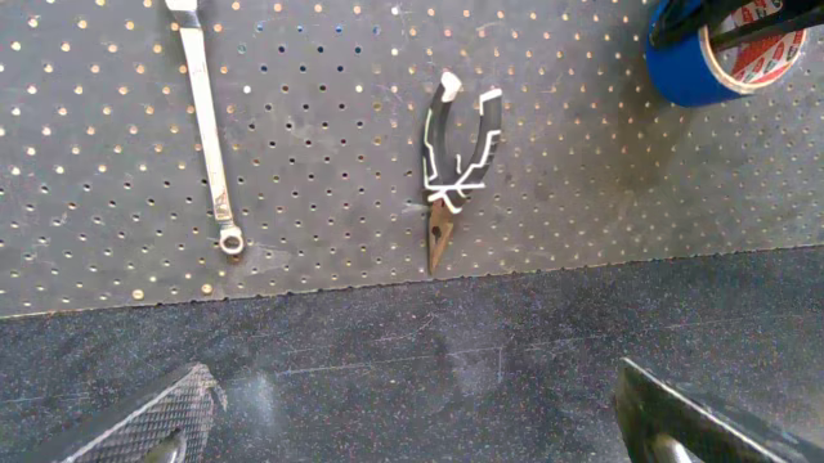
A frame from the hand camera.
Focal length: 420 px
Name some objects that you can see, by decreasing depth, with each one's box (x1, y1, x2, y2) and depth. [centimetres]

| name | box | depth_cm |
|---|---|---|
| black pliers | [422, 72, 502, 274] | 33.6 |
| grey perforated board | [0, 0, 824, 315] | 30.2 |
| silver wrench | [166, 0, 245, 255] | 27.1 |

